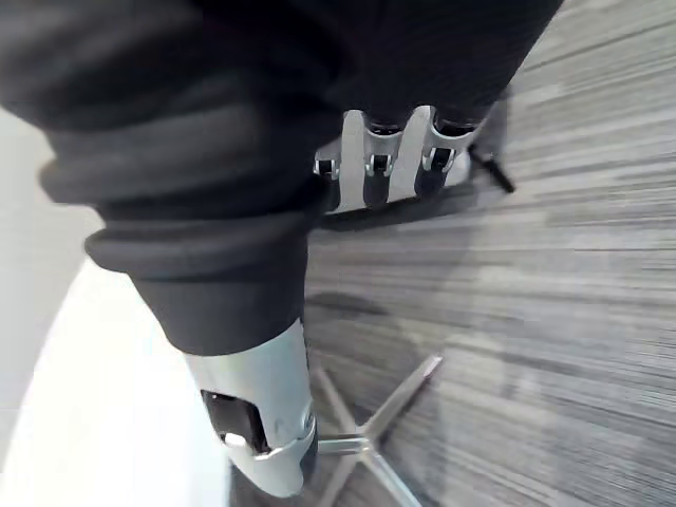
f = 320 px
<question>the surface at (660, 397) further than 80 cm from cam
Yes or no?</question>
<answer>No.</answer>
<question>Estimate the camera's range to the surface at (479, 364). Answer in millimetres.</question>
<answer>587 mm, roughly.</answer>
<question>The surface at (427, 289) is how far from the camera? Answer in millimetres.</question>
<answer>Looks like 709 mm.</answer>
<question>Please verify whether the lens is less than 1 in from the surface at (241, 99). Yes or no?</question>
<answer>No.</answer>
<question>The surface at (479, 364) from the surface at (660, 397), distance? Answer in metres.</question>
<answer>It's about 0.239 m.</answer>
